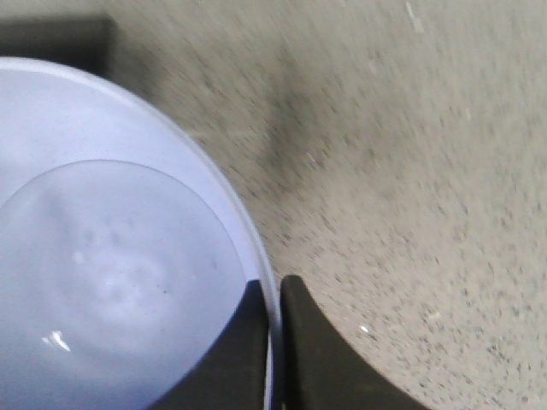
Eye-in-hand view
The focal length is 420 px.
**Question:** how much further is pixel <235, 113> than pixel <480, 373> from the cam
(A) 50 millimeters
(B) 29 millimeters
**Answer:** A

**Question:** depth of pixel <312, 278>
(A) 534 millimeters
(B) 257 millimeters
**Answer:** B

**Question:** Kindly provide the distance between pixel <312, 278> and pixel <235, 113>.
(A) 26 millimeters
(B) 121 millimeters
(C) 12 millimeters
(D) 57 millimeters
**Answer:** B

